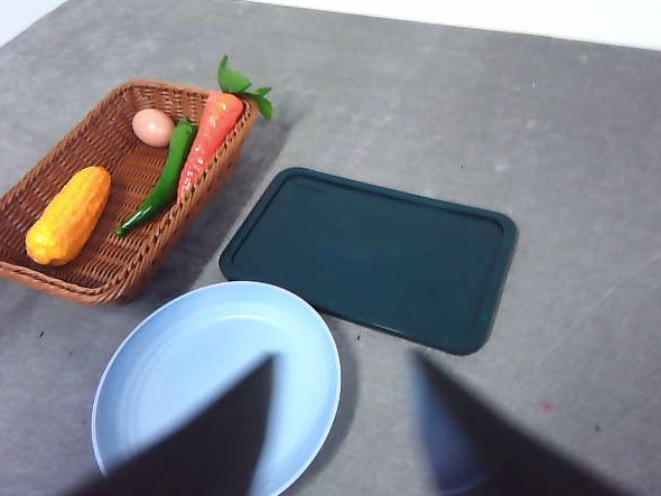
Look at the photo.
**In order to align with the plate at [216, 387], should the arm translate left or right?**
Relative to the end effector, the plate at [216, 387] falls on the left.

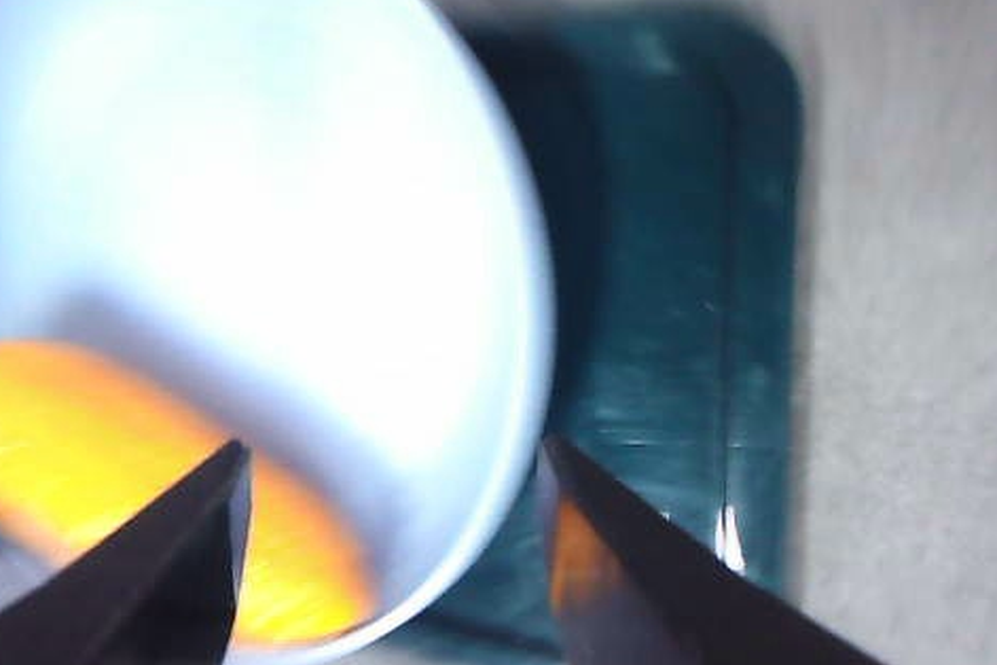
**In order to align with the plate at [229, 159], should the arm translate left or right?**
Relative to the end effector, the plate at [229, 159] falls on the left.

